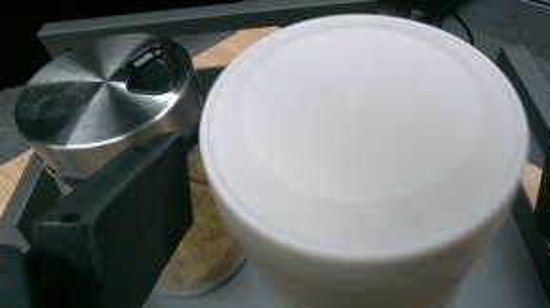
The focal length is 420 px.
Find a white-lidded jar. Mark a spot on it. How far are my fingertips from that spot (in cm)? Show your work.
Where the fingertips would meet: at (359, 145), depth: about 11.2 cm
White-lidded jar: at (362, 130), depth: about 8.4 cm
Ahead = object depth - fingertip depth = 8.4 - 11.2 = -2.8 cm
Right of the fingertips: about -0.2 cm
Down from the fingertips: about -0.5 cm
Distance = sqrt(ahead^2 + right^2 + down^2) = sqrt((-2.8)^2 + (-0.2)^2 + (-0.5)^2) = 2.9 cm
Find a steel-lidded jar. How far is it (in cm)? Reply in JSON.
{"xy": [99, 97], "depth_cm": 14.4}
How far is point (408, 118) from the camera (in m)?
0.09
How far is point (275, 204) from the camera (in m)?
0.07
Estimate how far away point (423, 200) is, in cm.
7.3
